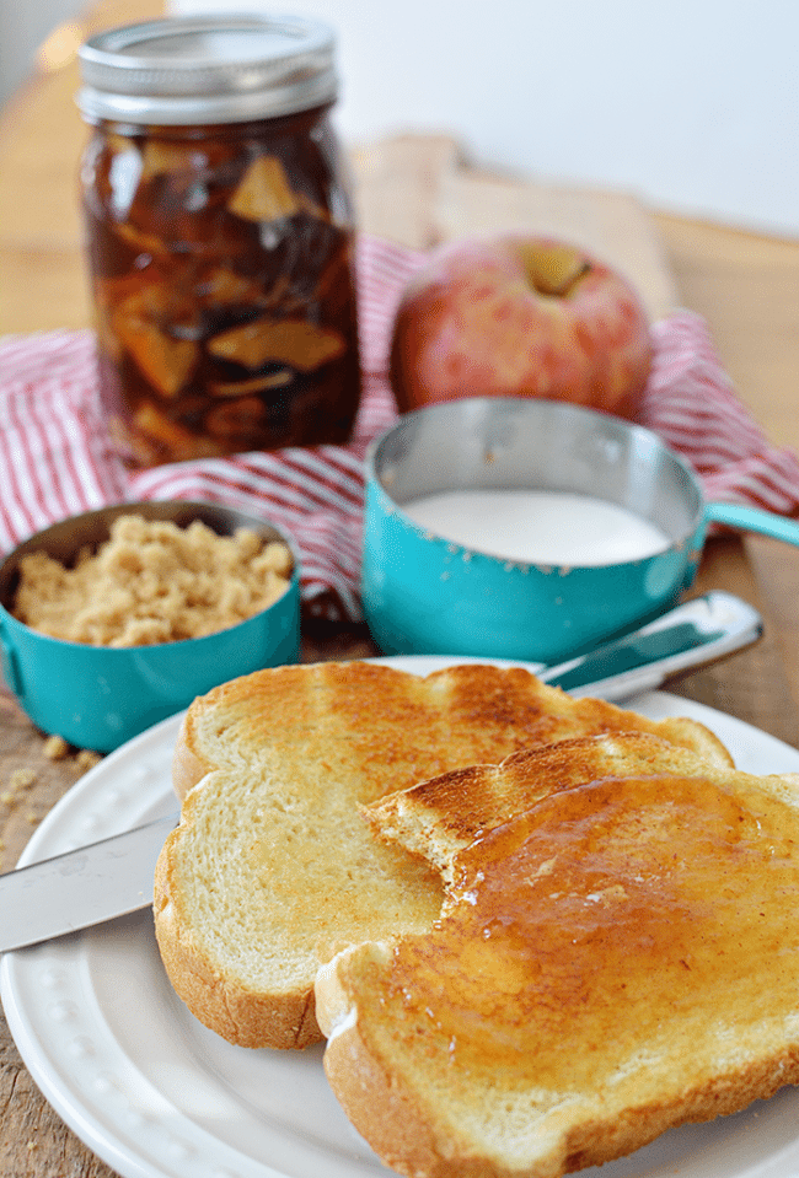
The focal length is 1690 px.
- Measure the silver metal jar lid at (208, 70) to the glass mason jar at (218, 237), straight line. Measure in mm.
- 44 millimetres.
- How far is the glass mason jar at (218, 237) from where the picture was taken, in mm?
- 468 millimetres.
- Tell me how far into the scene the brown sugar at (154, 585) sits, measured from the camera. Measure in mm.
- 426 millimetres.
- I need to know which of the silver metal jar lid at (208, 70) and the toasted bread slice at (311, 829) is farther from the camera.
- The silver metal jar lid.
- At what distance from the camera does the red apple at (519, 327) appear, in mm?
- 511 millimetres.
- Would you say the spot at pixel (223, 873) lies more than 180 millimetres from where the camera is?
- Yes.
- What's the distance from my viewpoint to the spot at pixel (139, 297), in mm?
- 477 millimetres.
